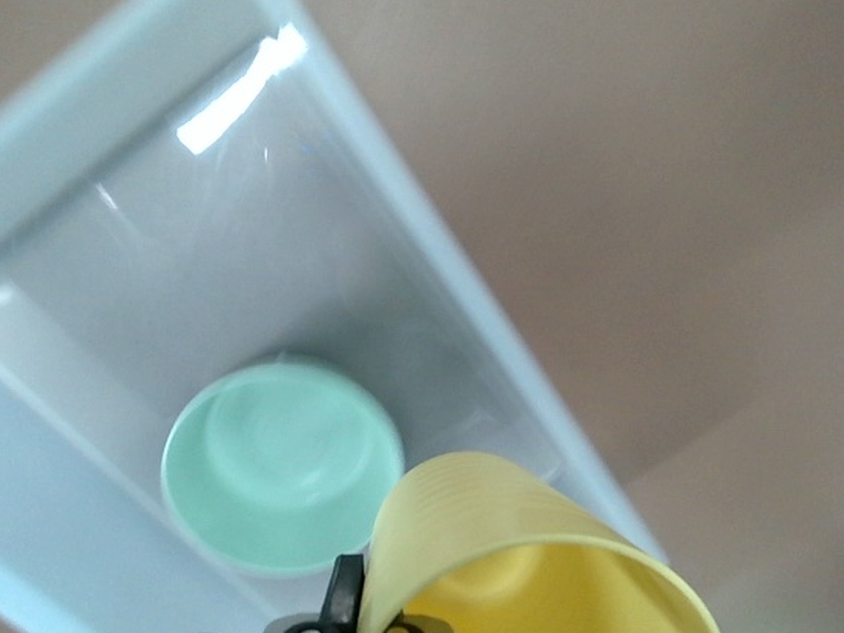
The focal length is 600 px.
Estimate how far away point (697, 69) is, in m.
0.30
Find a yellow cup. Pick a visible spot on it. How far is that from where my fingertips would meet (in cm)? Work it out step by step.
Where the fingertips would meet: pixel (368, 589), depth ≈ 16.4 cm
Yellow cup: pixel (481, 549), depth ≈ 12.2 cm
Ahead = object depth - fingertip depth = 12.2 - 16.4 = -4.2 cm
Right of the fingertips ≈ 2.6 cm
Down from the fingertips ≈ -2.4 cm
Straight-line distance = √(ahead² + right² + down²) = √((-4.2)² + 2.6² + (-2.4)²) = 5.5 cm
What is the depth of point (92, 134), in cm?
27.6
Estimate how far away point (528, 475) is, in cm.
19.2
